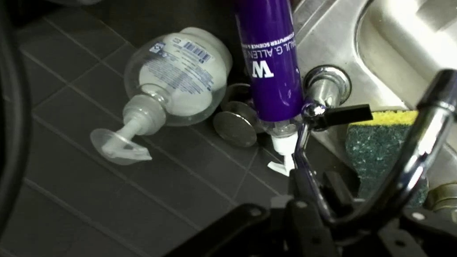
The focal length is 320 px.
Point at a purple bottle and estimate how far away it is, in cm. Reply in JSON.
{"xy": [264, 22], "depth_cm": 25.5}
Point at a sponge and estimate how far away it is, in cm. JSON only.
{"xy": [376, 135], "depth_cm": 31.1}
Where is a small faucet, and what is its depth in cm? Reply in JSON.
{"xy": [365, 218], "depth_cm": 10.9}
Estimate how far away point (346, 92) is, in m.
0.320
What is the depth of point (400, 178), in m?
0.103
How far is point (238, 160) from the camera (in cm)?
37.7
